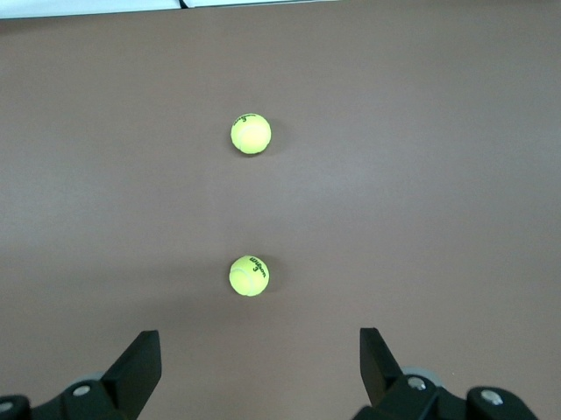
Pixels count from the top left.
- need distance the point at (x=61, y=199) to the point at (x=178, y=159)
Answer in mm. Reply in plain English.
- Around 228 millimeters.
- I'm wondering how far the point at (x=513, y=255) is from the point at (x=30, y=122). Answer in mm. Reply in plain English.
- The distance is about 920 millimeters.
- the camera and the point at (x=178, y=159) more than 1000 millimeters apart? (yes/no)
- No.
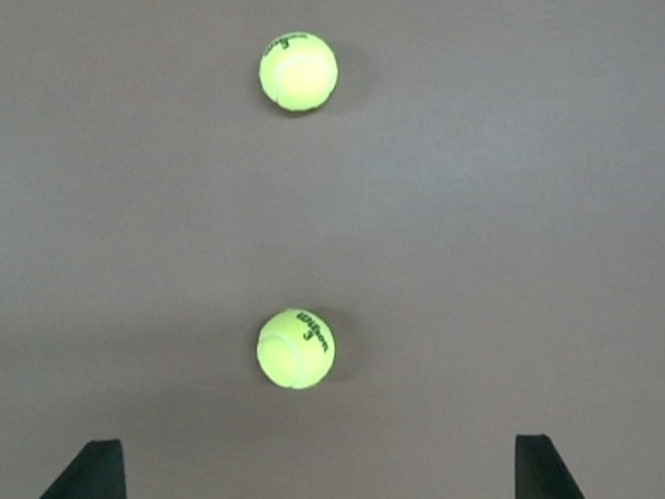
- need distance the point at (x=458, y=494) to the point at (x=412, y=247)
Answer in mm. Reply in plain English.
- Around 236 millimeters.
- I'm wondering how far the point at (x=132, y=407) is from the point at (x=266, y=259). Answer in mm. Reply in plain English.
- The distance is about 188 millimeters.
- the camera and the point at (x=266, y=259) more than 1500 millimeters apart? (yes/no)
- No.
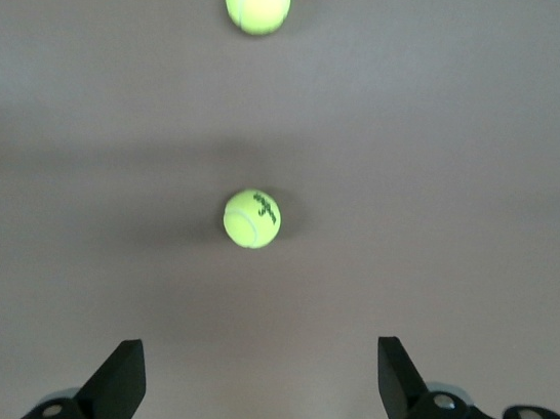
- need distance the point at (x=385, y=344) to the point at (x=214, y=404)
Answer in mm. Reply in plain English.
- Around 531 millimeters.
- I'm wondering how far the point at (x=364, y=266) is from the point at (x=398, y=310). Answer in mm. Reply in plain English.
- The distance is about 83 millimeters.
- the camera and the point at (x=398, y=310) more than 280 millimeters apart? (yes/no)
- Yes.
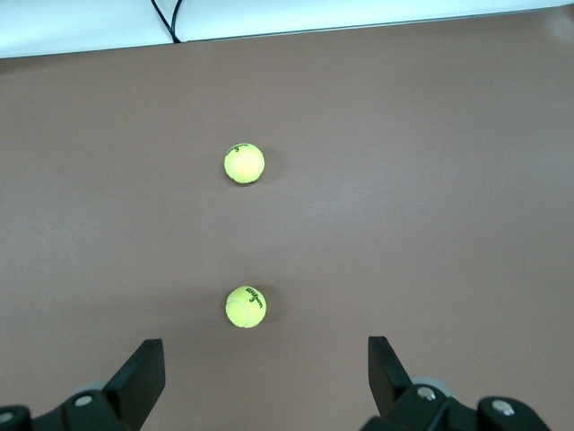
- need distance the point at (x=279, y=132) to the point at (x=306, y=50)
Answer in mm. Reply in plain English.
- Around 162 millimeters.
- I'm wondering how far the point at (x=553, y=83) is from the point at (x=396, y=25). Answer in mm. Reply in plain English.
- The distance is about 309 millimeters.
- the camera and the point at (x=396, y=25) more than 400 millimeters apart? (yes/no)
- Yes.
